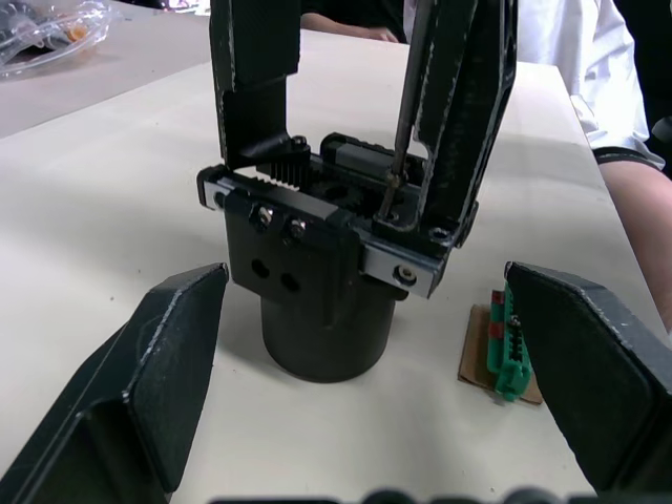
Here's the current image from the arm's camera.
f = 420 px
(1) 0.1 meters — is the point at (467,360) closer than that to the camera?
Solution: No.
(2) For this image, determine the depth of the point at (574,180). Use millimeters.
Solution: 279 millimeters from the camera.
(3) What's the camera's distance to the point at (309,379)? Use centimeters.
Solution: 13.9 centimeters, roughly.
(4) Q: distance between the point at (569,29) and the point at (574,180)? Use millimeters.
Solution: My estimate is 615 millimeters.
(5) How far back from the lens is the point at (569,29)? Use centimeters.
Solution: 72.2 centimeters, roughly.
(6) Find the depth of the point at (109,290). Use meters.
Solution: About 0.168 meters from the camera.
